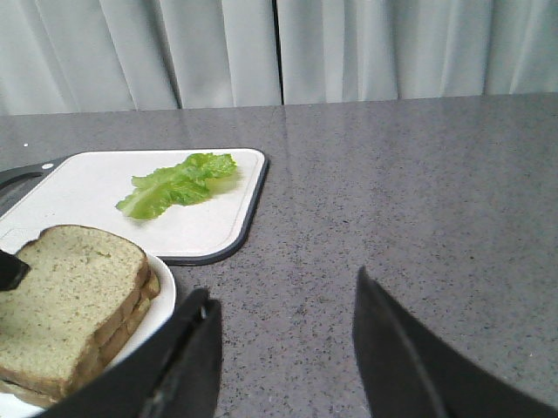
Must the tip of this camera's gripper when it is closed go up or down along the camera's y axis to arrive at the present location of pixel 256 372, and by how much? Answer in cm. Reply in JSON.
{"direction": "down", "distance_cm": 9.5}

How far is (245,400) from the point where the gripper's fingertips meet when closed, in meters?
0.214

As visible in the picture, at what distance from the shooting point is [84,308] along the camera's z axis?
0.333 m

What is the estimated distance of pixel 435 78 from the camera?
0.725m

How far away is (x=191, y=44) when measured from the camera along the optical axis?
2.425 ft

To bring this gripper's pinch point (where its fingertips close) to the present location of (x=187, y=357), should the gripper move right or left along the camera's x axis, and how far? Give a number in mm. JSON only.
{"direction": "left", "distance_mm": 19}

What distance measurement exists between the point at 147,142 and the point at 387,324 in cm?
65.3

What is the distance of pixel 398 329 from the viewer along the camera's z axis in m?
0.086

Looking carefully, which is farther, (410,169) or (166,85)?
(166,85)

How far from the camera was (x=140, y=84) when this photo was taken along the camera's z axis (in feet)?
2.573

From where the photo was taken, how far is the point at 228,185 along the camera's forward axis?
53.9 centimetres

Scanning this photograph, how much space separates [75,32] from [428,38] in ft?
1.937

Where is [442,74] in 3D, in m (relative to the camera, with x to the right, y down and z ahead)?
(0.276, -0.207, 0.718)

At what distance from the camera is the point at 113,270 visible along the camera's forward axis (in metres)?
0.366

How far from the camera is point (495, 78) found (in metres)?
0.714

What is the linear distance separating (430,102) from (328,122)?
0.180 metres

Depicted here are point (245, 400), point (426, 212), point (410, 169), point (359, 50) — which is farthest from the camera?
point (359, 50)

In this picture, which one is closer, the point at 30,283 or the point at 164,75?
the point at 30,283

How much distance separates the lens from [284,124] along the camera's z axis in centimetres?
69.8

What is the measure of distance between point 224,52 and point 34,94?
385 millimetres

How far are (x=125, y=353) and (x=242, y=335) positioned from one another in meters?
0.092

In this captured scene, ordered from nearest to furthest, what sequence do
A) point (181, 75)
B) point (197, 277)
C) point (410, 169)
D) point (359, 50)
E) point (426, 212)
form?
1. point (197, 277)
2. point (426, 212)
3. point (410, 169)
4. point (359, 50)
5. point (181, 75)

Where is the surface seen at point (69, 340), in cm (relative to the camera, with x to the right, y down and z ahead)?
(-14.8, 10.1, 31.0)

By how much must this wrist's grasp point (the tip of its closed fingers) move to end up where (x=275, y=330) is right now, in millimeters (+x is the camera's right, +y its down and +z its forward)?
(-4, 75, 231)

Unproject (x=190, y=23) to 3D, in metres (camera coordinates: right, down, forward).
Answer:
(-0.143, -0.292, 0.720)

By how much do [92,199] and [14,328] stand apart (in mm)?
241
